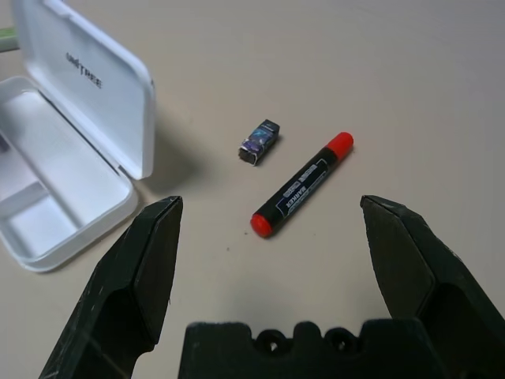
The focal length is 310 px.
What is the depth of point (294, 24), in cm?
41.8
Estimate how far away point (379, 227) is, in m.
0.108
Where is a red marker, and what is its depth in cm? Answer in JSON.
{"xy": [271, 216], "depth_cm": 22.2}
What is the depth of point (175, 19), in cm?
41.2
